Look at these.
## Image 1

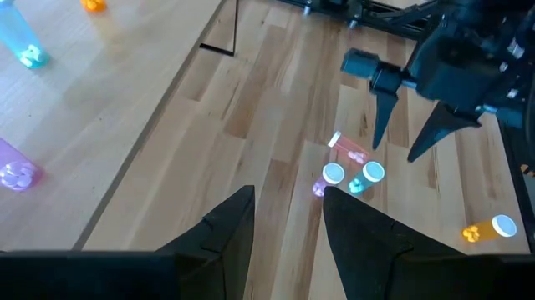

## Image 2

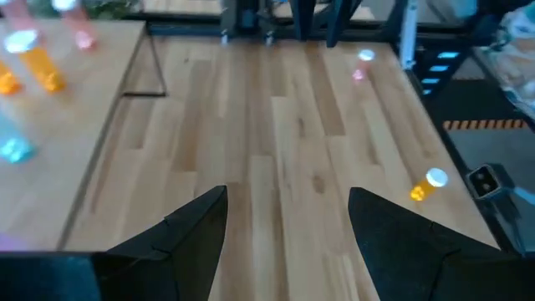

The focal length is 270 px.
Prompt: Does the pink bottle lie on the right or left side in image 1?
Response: left

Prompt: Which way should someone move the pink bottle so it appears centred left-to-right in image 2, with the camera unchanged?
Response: right

